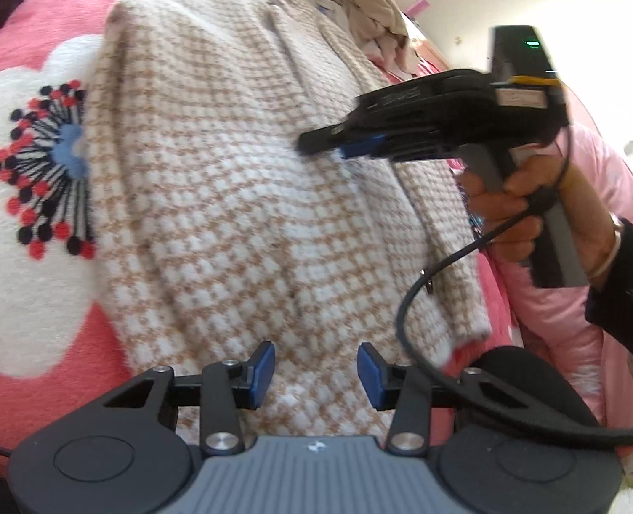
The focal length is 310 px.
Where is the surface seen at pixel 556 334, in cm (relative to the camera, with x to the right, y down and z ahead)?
(46.9, 14.3, 46.6)

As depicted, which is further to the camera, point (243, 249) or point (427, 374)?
point (243, 249)

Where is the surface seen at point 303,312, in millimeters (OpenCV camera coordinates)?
(-7, 32, 179)

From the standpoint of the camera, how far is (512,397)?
7.0 centimetres

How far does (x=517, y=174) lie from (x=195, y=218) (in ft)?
0.621

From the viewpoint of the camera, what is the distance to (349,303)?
206 millimetres

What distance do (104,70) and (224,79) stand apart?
0.095m

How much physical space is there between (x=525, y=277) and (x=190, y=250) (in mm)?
582

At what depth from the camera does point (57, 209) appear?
0.122 meters

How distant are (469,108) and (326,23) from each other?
1.398 feet

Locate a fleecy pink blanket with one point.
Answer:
[39, 13]

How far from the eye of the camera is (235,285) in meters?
0.160

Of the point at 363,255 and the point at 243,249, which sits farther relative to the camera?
the point at 363,255

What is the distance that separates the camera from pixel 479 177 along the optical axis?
0.177 metres

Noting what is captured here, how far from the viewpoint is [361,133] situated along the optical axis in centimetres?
17.7

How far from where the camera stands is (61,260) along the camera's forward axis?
0.117 m

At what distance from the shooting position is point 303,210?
0.209 metres

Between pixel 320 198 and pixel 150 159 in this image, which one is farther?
pixel 320 198

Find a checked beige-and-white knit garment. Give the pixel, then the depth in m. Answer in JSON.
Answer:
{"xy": [236, 207], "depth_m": 0.177}
